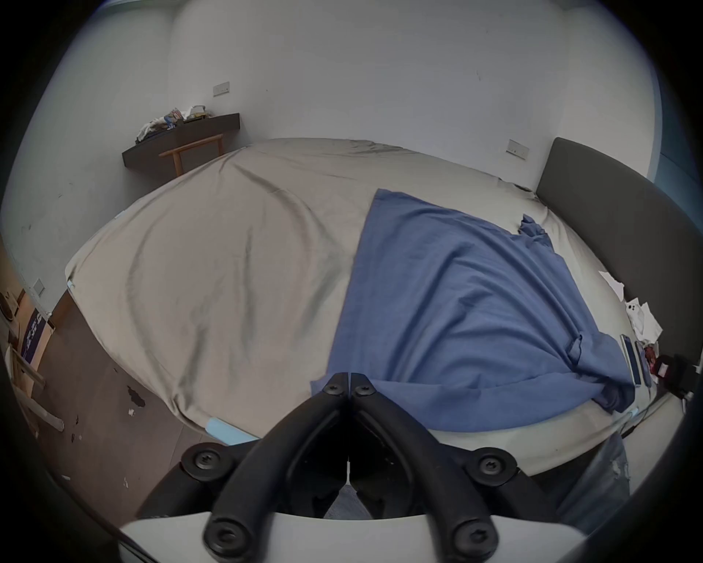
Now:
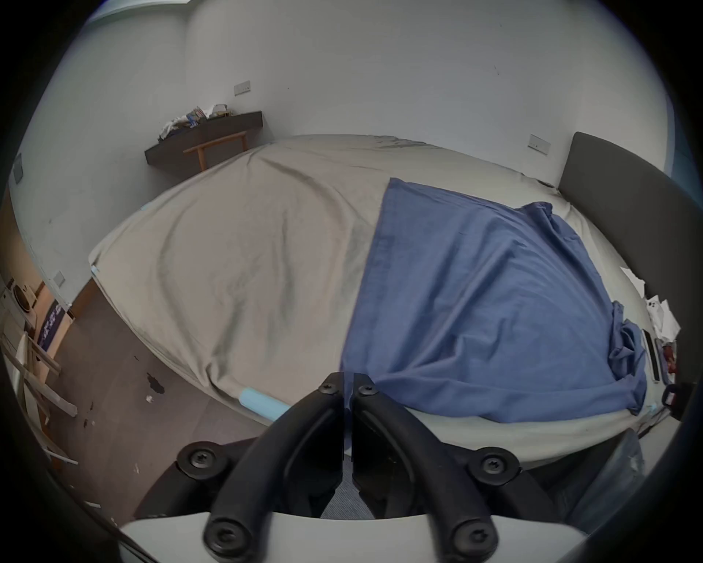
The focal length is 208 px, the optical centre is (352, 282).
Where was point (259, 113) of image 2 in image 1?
[237, 115]
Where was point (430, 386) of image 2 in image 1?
hidden
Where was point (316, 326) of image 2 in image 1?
[276, 357]
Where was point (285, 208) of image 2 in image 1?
[251, 223]
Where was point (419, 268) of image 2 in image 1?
[383, 291]
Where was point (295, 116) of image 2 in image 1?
[273, 119]
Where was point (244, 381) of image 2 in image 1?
[209, 411]
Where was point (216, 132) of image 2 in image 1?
[193, 135]
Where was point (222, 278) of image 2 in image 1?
[186, 302]
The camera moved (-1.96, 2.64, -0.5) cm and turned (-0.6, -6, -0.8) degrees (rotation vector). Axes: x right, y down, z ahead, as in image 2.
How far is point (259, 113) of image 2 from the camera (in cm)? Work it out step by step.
Same point in image 1: (237, 115)
Lens distortion: too large to triangulate
Estimated depth ≈ 116.4 cm
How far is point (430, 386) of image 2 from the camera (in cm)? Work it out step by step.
Same point in image 1: hidden, so can't triangulate
Estimated depth ≈ 14.8 cm
